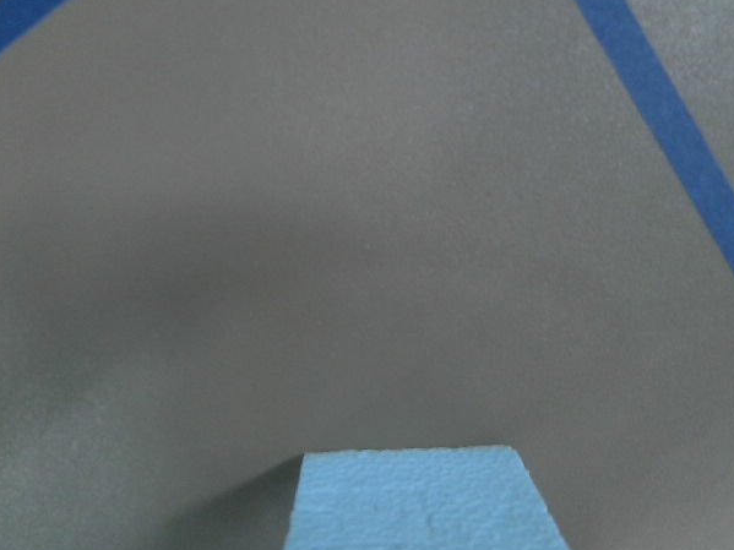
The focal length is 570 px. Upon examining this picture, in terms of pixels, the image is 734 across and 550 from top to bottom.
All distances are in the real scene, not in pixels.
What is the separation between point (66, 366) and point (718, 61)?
0.192m

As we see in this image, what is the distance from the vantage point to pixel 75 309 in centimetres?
15.5

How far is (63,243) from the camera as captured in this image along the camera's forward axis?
0.497 feet

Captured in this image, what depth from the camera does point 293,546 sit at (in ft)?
0.388

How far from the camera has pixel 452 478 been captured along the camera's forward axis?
0.480 feet

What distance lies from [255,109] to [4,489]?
133mm

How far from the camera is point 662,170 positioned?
0.486ft

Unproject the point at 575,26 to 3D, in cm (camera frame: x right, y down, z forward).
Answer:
(5.2, -6.3, 14.1)

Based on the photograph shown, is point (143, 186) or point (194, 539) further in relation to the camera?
point (194, 539)

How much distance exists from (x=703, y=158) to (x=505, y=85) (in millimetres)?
56

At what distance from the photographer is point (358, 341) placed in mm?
157

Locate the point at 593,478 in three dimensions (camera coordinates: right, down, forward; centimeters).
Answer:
(6.6, 6.0, 16.6)

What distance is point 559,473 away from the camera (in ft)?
0.543

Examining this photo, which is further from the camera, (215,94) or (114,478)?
(114,478)

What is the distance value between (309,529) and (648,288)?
0.355 ft

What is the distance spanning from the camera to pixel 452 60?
143 mm

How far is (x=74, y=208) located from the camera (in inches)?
5.89

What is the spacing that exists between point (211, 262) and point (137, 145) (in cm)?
3.6

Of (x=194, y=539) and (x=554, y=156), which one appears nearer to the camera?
(x=554, y=156)

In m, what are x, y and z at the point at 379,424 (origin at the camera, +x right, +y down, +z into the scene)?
(0.003, 0.043, 0.162)

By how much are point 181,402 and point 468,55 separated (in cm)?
12.2
